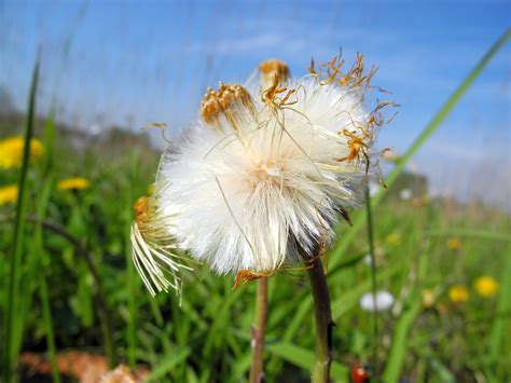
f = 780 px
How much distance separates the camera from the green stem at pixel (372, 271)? approximately 25.0 cm
